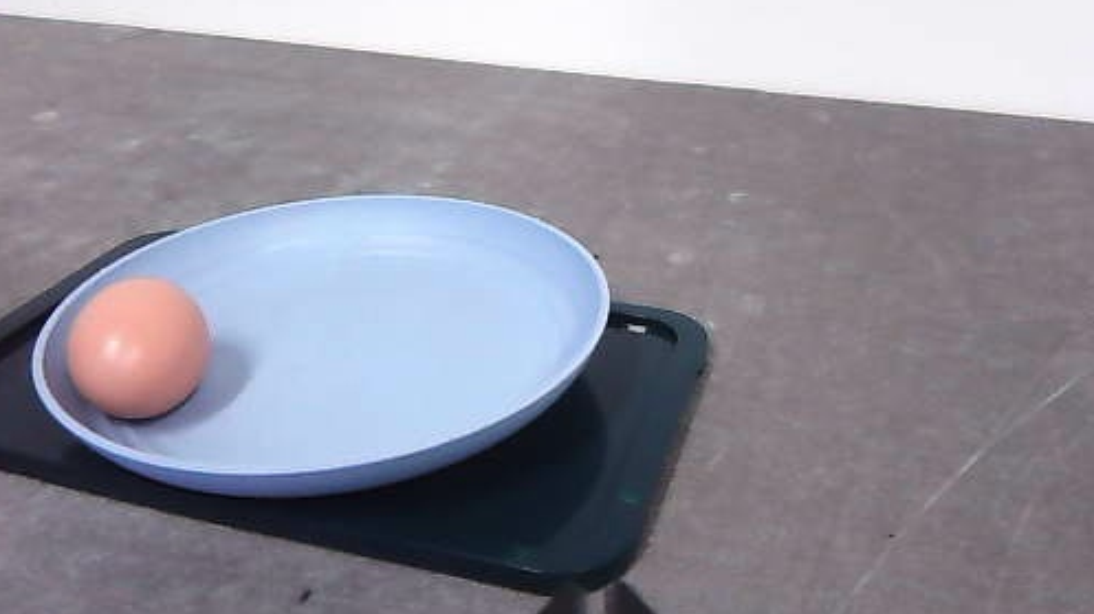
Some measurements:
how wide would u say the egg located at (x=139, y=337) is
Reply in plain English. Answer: Probably around 4.8 cm.
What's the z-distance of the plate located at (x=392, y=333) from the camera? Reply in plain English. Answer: The plate located at (x=392, y=333) sits about 39.3 cm away.
